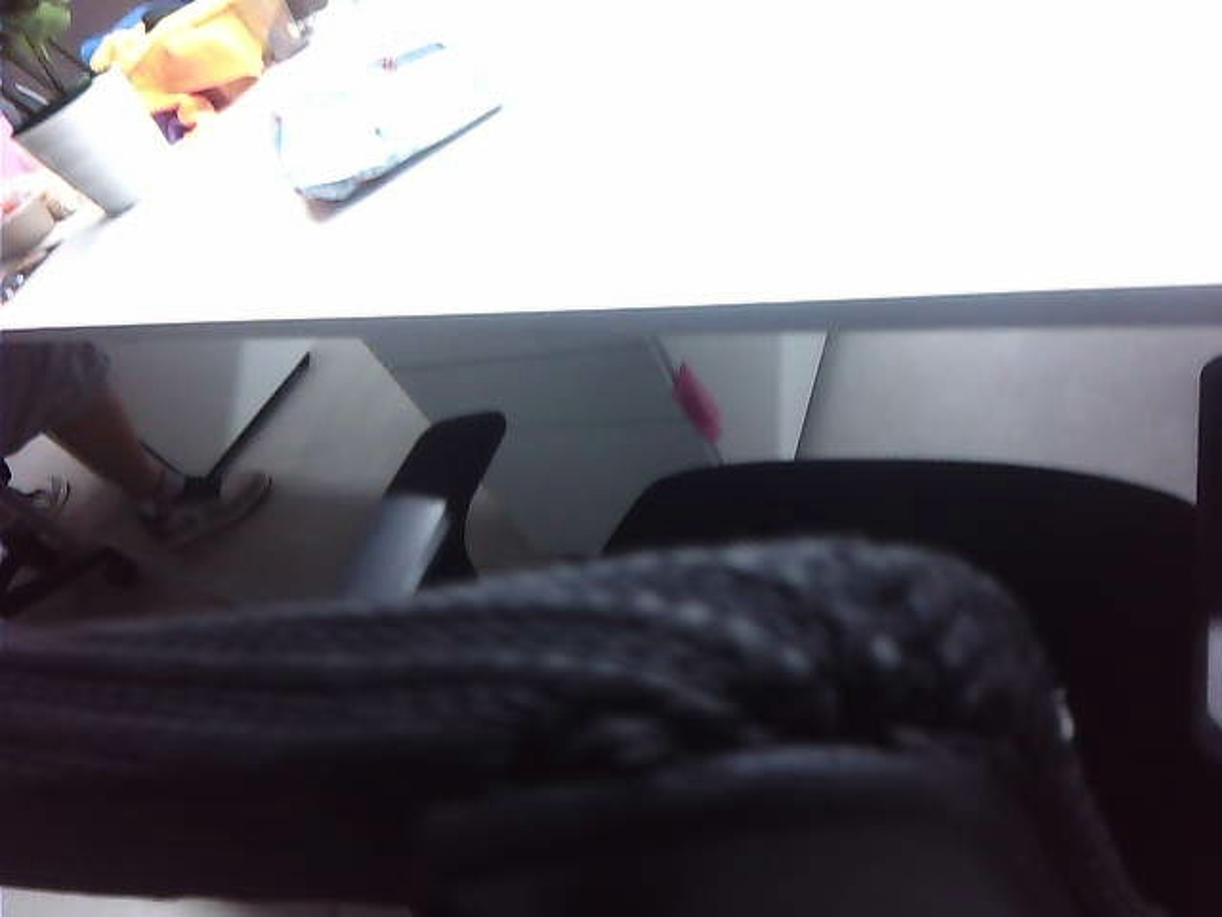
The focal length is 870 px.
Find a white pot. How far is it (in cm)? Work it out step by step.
Pixel: (100, 142)
Edge pixels: (65, 176), (150, 115)
Span in pixels = sqrt((150 - 65)**2 + (176 - 115)**2) = 105 px
Actual span ~ 14.0 cm
Distance = focal length * actual span / span in pixels = 870 * 14.0 / 105 = 116.0 cm
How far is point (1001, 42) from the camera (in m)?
0.522
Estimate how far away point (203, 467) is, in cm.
253.3
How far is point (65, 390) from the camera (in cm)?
213.1
